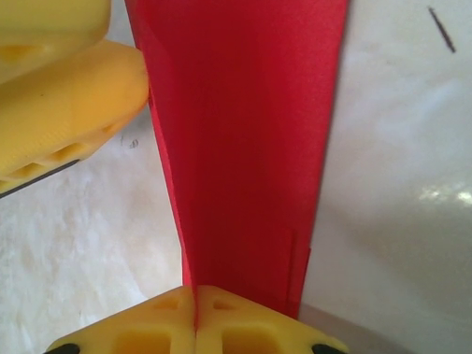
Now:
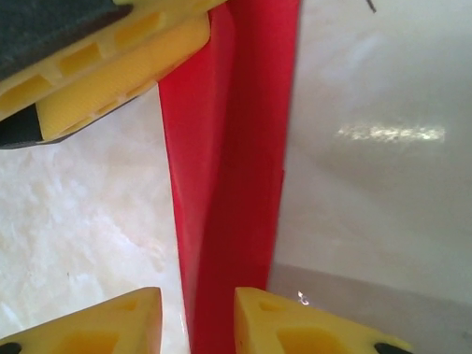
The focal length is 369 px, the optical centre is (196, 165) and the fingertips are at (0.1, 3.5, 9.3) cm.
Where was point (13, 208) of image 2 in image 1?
[46, 231]
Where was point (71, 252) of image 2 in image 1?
[86, 289]
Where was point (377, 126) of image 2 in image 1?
[445, 194]
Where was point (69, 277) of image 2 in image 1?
[80, 316]
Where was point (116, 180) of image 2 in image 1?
[137, 221]
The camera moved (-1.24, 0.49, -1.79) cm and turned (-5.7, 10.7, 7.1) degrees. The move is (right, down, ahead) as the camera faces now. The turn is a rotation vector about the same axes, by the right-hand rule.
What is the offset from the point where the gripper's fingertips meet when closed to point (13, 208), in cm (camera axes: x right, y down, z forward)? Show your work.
Match in image 1: (46, 231)
Lens distortion: small
Without the rotation = (46, 231) rotated by (5.7, -10.7, -7.1) degrees = (-30, 222)
Disparity in x = -30 − 13 = -43 px
Pixels from centre = -30 − 196 = -226 px
Depth = (focal length × move right − pixels from centre × move ahead) / disparity = (369 × (-1.24) − (-226) × (-1.79)) / (-43) = (-457.56 − 404.54) / (-43) = -862.1 / (-43) = 20.0 cm
Right of the camera = (x − centre x) × depth / focal length = (13 − 196) × 20.0 / 369 = -9.9 cm
Down from the camera = (y − centre y) × depth / focal length = (208 − 165) × 20.0 / 369 = 2.3 cm
Offset = (right, down, depth) − fingertips = (-9.9, 2.3, 20.0) − (0.1, 3.5, 9.3) = (-10.0, -1.2, 10.7) cm
Would closing now pinch that exact spot? no
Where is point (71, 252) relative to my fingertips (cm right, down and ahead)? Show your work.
Match in image 1: (86, 289)
Lens distortion: small
Without the rotation = (86, 289) rotated by (5.7, -10.7, -7.1) degrees = (26, 274)
Disparity in x = 26 − 71 = -45 px
Pixels from centre = 26 − 196 = -170 px
Depth = (focal length × move right − pixels from centre × move ahead) / disparity = (369 × (-1.24) − (-170) × (-1.79)) / (-45) = (-457.56 − 304.3) / (-45) = -761.86 / (-45) = 16.9 cm
Right of the camera = (x − centre x) × depth / focal length = (71 − 196) × 16.9 / 369 = -5.7 cm
Down from the camera = (y − centre y) × depth / focal length = (252 − 165) × 16.9 / 369 = 4.0 cm
Offset = (right, down, depth) − fingertips = (-5.7, 4.0, 16.9) − (0.1, 3.5, 9.3) = (-5.8, 0.5, 7.6) cm
Would closing now pinch that exact spot? no
